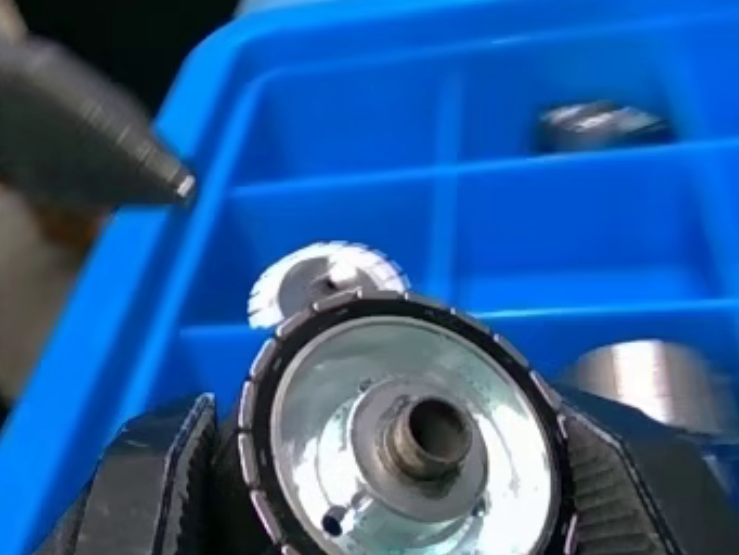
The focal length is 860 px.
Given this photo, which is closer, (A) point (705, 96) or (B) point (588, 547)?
(B) point (588, 547)

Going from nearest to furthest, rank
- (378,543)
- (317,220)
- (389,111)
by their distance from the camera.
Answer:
(378,543), (317,220), (389,111)

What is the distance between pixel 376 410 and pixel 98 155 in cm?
6.7

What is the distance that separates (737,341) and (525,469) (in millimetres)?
90

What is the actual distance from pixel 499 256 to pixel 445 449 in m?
0.125

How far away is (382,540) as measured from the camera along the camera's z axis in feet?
0.258

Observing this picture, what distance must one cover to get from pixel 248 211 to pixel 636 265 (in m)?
0.089

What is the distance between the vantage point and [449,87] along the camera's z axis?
226 mm

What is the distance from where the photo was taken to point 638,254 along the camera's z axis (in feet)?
0.657

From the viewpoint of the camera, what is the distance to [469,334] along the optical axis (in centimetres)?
9.8

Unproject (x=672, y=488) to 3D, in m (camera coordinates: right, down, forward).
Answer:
(0.026, 0.018, 0.076)

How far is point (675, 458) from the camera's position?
0.260 ft

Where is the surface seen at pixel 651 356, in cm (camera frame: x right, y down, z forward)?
(4.9, 1.4, 15.5)

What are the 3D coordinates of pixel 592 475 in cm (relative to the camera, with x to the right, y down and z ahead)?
(2.1, 1.9, 8.3)

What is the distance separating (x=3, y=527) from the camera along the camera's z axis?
126mm

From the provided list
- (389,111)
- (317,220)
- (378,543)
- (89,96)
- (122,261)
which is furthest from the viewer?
(389,111)

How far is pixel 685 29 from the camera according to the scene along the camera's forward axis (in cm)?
21.4

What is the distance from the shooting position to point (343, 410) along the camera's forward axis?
3.41 inches

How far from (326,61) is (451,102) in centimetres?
3.5

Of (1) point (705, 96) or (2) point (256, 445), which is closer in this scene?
(2) point (256, 445)

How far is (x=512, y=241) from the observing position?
0.202 meters

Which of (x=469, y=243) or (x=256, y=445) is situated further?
(x=469, y=243)
